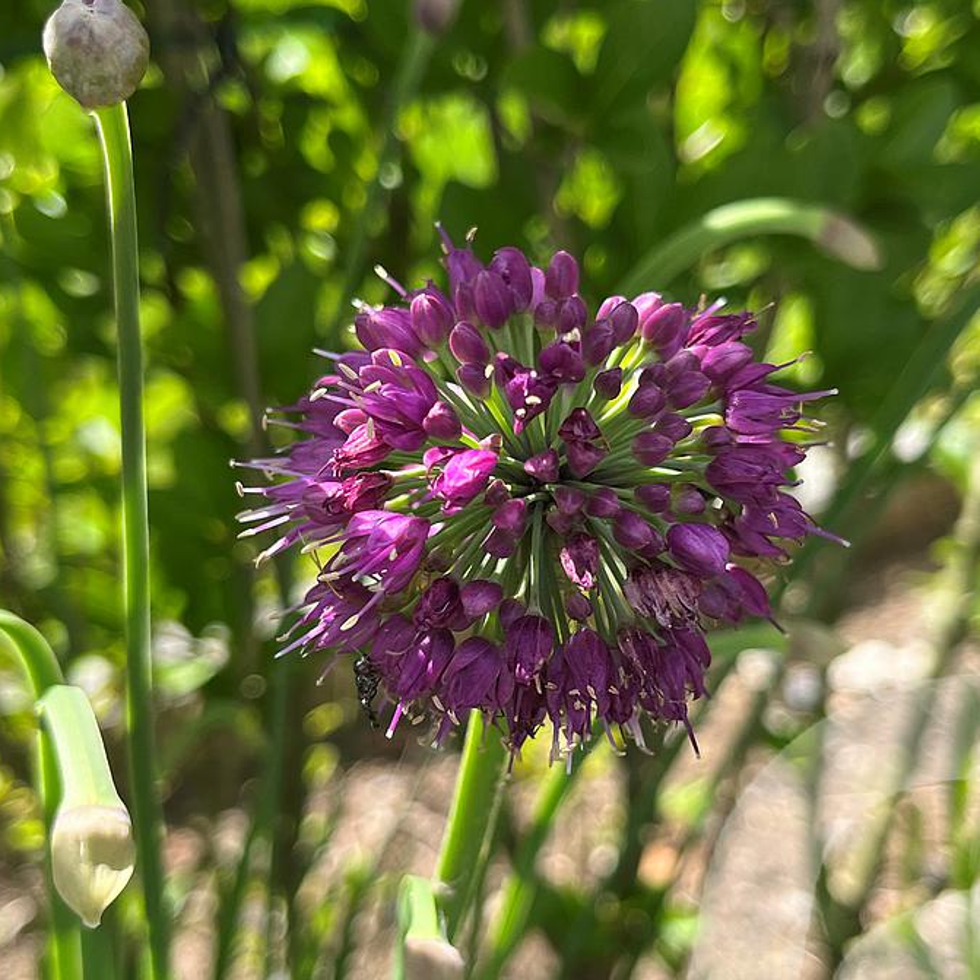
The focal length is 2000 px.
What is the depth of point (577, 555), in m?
0.207
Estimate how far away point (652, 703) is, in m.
0.218
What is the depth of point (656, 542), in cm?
21.0
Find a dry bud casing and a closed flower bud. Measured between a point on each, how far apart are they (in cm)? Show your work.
Dry bud casing: pixel (95, 48), depth ≈ 19.2 cm
Closed flower bud: pixel (92, 856), depth ≈ 19.2 cm
Difference in the image plane ≈ 7.7 cm
Depth difference = 19.2 − 19.2 = 0.0 cm
Total distance = √(difference in the image plane² + depth difference²) = √(7.7² + 0.0²) = 7.7 cm
